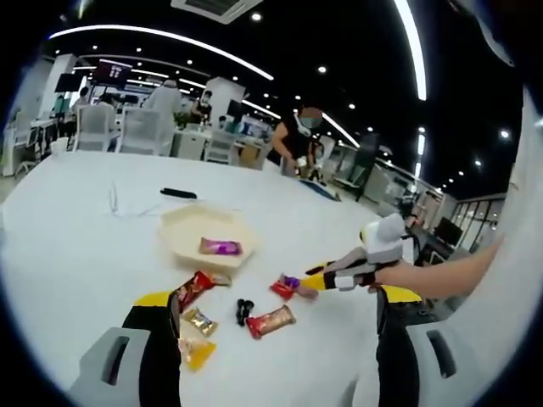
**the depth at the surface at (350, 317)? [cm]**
28.8 cm.

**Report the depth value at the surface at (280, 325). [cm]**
23.0 cm.

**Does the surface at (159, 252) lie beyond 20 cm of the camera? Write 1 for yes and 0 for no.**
1

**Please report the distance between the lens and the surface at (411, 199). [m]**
4.253 m.

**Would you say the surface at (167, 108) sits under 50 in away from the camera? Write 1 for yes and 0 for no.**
0

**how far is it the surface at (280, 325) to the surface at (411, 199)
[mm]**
5732 mm.

